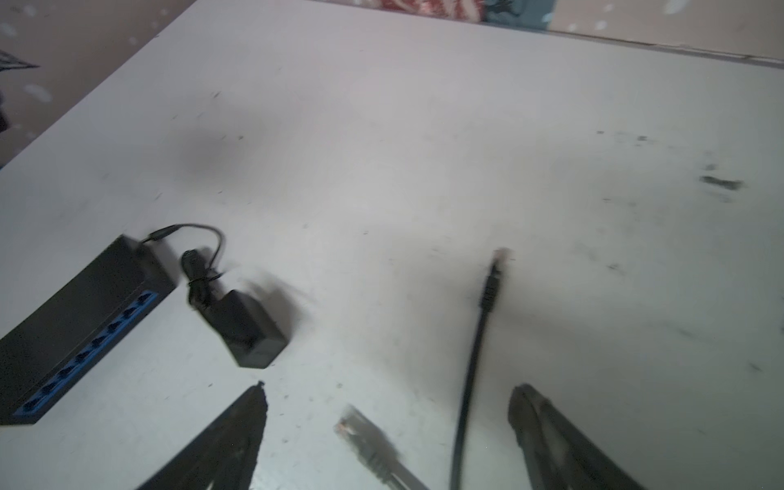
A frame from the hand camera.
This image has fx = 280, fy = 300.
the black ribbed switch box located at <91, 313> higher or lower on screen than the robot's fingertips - Higher
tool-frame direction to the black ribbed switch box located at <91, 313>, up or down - Down
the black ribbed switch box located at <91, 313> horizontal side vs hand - Left
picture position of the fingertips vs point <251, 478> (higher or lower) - Higher
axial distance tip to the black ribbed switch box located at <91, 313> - 119 mm
